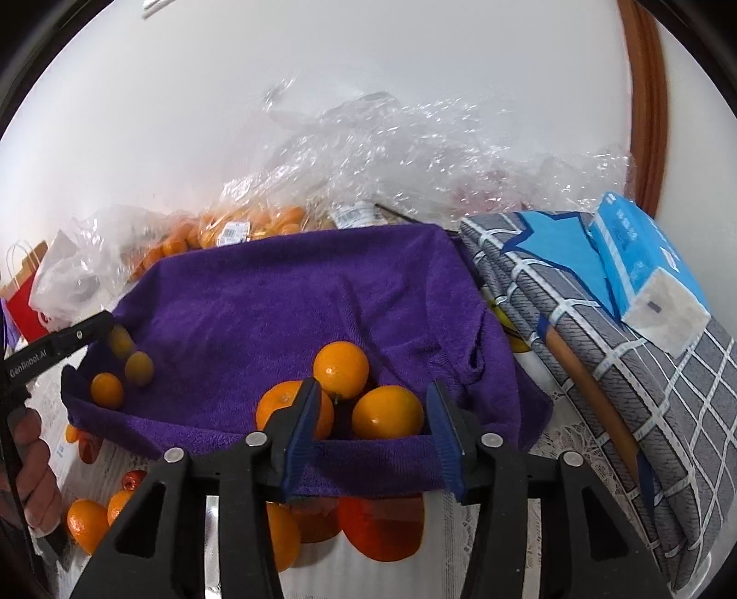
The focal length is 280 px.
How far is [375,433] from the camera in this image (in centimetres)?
12.0

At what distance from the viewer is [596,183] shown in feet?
0.972

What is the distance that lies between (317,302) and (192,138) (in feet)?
1.232

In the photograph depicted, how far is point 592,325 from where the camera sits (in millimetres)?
124

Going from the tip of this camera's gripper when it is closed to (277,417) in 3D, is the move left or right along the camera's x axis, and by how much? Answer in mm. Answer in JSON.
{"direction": "left", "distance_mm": 34}

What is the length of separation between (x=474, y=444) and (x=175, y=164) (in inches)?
21.28

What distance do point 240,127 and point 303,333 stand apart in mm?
344

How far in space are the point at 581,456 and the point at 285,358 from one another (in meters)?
0.177

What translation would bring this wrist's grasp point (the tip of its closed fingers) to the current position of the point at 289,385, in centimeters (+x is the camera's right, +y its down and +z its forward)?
(-4.4, 0.0, 0.7)

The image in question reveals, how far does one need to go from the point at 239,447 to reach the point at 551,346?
171mm

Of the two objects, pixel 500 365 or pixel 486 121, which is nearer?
pixel 500 365

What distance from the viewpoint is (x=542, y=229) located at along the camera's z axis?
8.47 inches

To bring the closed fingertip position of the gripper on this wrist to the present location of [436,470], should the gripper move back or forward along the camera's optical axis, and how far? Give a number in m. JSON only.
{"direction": "back", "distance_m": 0.023}

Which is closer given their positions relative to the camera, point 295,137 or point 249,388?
point 249,388

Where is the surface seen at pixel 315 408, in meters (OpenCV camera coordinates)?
(-0.022, 0.035, 0.101)

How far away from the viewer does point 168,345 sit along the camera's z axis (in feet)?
0.670

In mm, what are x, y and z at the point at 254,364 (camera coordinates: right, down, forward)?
(-84, 36, 184)

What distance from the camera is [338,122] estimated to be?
31.1cm

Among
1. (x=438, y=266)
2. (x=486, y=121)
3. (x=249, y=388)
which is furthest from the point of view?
(x=486, y=121)

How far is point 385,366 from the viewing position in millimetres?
172

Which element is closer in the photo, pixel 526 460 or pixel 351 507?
pixel 526 460

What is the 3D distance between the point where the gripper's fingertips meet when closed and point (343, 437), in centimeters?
3.5

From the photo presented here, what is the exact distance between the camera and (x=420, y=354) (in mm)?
174

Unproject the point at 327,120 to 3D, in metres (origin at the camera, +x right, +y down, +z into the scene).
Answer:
(-0.062, -0.259, 0.311)

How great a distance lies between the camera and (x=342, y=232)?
0.850ft

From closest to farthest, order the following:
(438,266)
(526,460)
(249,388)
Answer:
1. (526,460)
2. (249,388)
3. (438,266)

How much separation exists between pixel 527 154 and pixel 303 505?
18.15 inches
